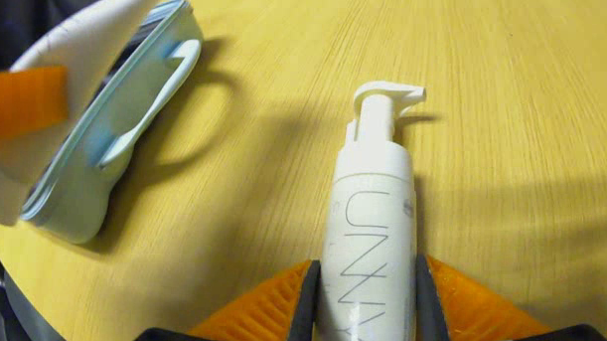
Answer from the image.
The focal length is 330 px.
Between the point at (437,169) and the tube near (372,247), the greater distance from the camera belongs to the point at (437,169).
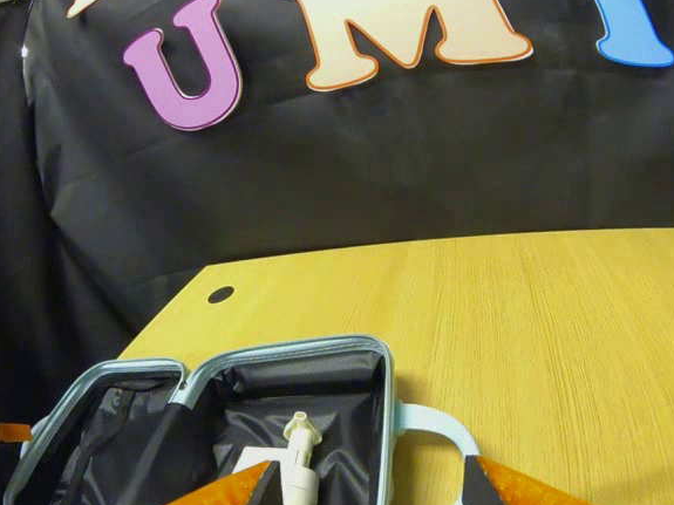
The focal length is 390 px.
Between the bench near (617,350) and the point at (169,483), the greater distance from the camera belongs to the bench near (617,350).
